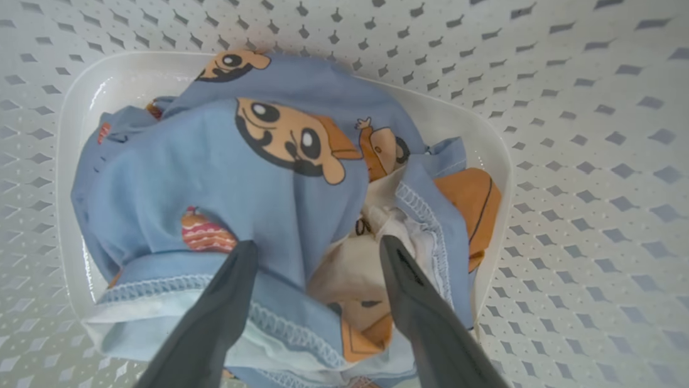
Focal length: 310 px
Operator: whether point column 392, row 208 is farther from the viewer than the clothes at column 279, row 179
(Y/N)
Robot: Y
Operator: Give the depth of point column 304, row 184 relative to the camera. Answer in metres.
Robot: approx. 0.100 metres
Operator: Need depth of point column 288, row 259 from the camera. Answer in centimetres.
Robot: approx. 10.0 centimetres
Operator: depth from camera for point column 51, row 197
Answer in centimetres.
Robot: approx. 15.3 centimetres
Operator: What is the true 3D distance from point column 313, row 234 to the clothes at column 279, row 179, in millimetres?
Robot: approx. 22 millimetres
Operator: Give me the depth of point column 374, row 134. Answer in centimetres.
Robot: approx. 12.9 centimetres
